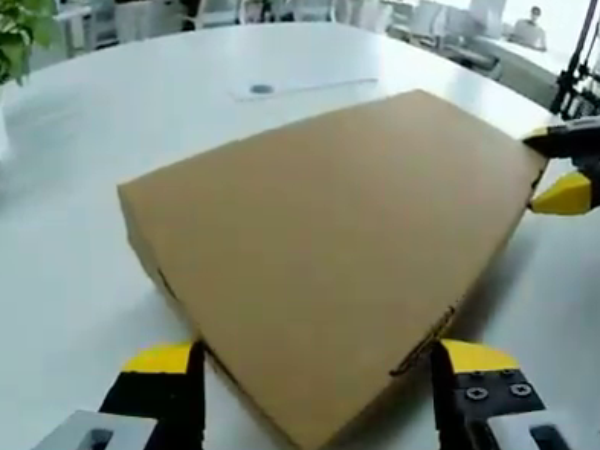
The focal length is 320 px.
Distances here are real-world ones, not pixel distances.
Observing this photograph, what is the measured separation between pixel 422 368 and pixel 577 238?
287 mm

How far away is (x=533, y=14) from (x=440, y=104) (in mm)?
4508

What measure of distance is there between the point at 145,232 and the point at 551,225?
40.3 centimetres

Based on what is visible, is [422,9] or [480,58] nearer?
[480,58]

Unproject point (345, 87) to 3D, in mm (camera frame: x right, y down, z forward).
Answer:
(78, -240, 527)

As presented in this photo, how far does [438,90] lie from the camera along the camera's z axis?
581mm

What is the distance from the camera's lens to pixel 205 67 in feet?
1.845

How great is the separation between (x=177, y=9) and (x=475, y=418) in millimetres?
3098

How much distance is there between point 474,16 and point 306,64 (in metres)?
3.982

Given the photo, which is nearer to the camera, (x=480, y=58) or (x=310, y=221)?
(x=310, y=221)

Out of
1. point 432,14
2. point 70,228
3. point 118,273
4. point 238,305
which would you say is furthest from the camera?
point 432,14

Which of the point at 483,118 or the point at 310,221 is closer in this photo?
the point at 310,221

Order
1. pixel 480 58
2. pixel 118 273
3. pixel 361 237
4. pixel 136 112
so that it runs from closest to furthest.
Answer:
pixel 361 237 < pixel 118 273 < pixel 136 112 < pixel 480 58

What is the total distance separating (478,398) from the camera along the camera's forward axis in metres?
0.070

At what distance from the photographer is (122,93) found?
0.462 m

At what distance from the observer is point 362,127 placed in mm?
200

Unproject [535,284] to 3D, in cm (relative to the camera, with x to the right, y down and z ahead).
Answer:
(21.5, 6.0, 23.8)

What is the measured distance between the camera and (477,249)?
13.7 centimetres

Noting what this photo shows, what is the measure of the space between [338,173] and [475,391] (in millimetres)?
121

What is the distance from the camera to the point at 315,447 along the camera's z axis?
0.079 metres

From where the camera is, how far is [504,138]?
0.232 metres

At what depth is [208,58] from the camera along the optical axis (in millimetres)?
608

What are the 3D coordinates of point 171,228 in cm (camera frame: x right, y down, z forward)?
(-5.5, 0.2, 13.1)
